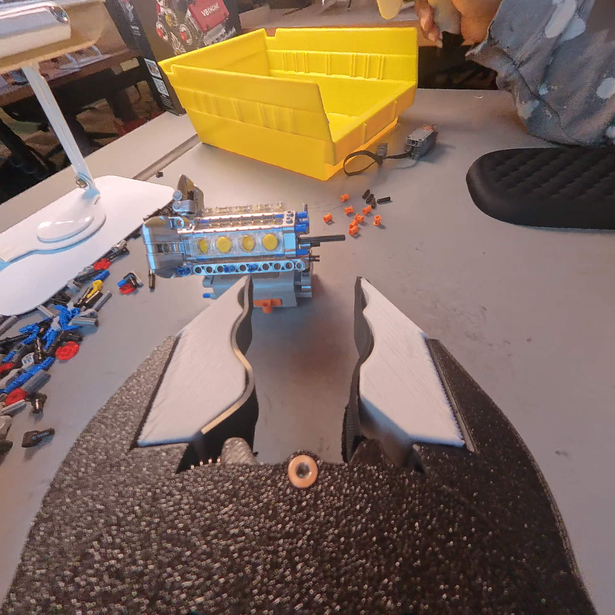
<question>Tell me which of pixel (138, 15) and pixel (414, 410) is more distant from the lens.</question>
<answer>Pixel (138, 15).</answer>
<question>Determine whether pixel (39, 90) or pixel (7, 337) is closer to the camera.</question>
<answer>Pixel (7, 337).</answer>
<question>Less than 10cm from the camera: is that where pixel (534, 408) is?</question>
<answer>No.</answer>
